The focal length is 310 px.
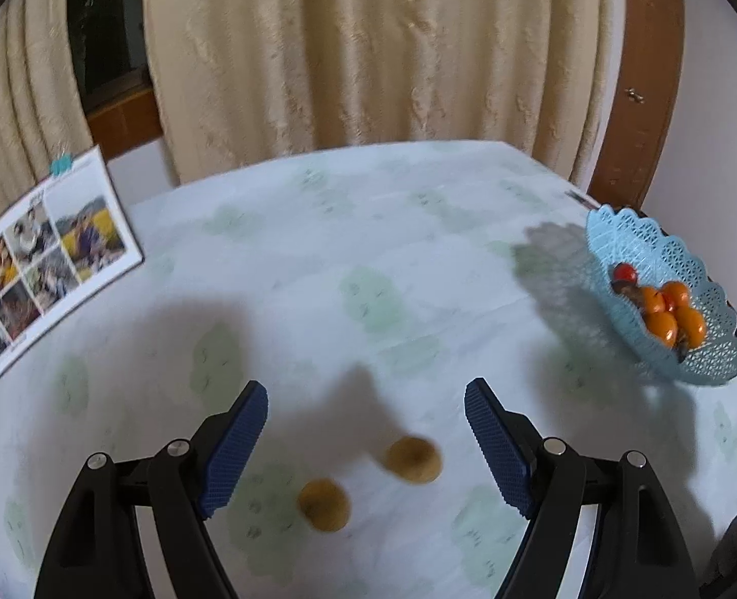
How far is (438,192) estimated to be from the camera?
1.135 feet

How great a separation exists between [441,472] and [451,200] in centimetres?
28.4

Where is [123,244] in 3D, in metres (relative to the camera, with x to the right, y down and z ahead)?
(-0.257, -0.058, 0.251)

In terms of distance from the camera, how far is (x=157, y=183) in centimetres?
54.5

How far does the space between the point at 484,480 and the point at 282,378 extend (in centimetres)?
13.7

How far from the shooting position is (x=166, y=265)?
26.7 cm

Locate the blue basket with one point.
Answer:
(716, 360)

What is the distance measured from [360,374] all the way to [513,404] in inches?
3.90

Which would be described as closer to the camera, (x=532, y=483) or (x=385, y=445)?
(x=532, y=483)

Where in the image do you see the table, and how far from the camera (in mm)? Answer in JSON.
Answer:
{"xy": [318, 249], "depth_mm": 273}

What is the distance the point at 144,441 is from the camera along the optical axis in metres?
0.150

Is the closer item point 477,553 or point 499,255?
point 477,553

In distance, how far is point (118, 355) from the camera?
7.61 inches

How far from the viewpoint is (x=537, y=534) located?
0.042m

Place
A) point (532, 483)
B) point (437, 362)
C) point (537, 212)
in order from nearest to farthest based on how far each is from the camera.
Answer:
1. point (532, 483)
2. point (437, 362)
3. point (537, 212)

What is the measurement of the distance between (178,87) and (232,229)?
365 mm

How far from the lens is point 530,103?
0.626m

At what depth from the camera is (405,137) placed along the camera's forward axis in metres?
0.611

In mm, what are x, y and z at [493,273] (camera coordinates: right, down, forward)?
(107, -22, 252)
